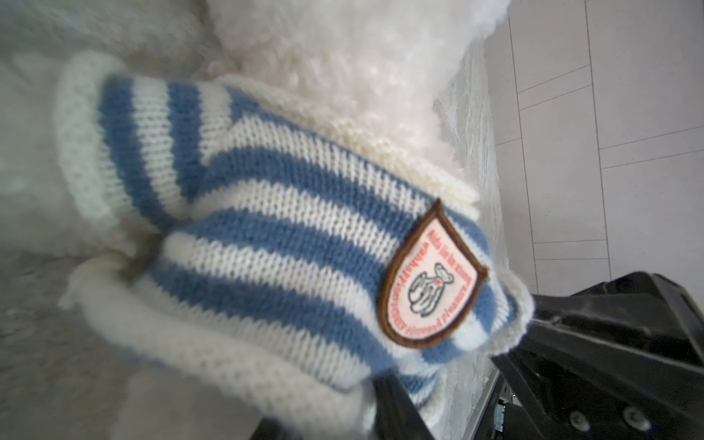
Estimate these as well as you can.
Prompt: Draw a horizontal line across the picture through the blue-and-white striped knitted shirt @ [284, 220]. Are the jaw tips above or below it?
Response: The jaw tips appear below the blue-and-white striped knitted shirt @ [284, 220] in the picture.

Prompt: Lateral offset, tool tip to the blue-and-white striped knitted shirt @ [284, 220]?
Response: 1.2 cm left, roughly.

